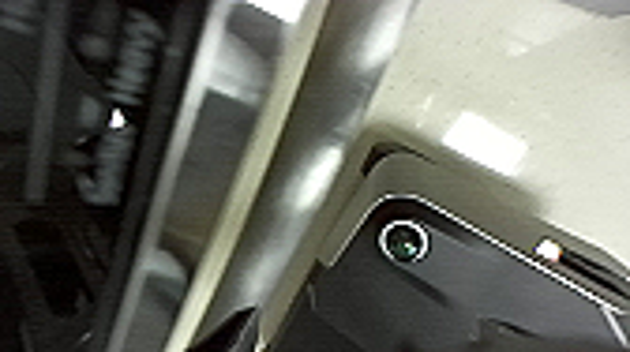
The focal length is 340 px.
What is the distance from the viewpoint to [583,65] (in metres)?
0.540

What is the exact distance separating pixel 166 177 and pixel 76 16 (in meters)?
0.068

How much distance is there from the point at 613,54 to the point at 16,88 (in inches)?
28.28

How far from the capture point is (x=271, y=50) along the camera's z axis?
14.0cm

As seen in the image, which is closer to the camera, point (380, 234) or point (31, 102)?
point (31, 102)

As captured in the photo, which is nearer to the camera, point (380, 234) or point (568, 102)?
point (380, 234)

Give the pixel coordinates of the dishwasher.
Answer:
[309, 159]

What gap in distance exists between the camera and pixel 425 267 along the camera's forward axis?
0.400 metres

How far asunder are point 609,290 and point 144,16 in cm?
48.9

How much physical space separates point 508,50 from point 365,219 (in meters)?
0.394

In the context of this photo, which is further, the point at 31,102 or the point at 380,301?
the point at 380,301

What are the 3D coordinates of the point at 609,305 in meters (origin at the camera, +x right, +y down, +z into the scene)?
(0.296, 0.130, 0.339)

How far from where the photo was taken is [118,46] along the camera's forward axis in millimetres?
125

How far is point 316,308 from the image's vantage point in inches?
18.64

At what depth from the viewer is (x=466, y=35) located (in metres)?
0.571

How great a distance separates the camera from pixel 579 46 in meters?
0.535

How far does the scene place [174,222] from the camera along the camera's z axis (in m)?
0.161

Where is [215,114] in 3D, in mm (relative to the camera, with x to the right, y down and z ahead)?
(-41, -26, 142)
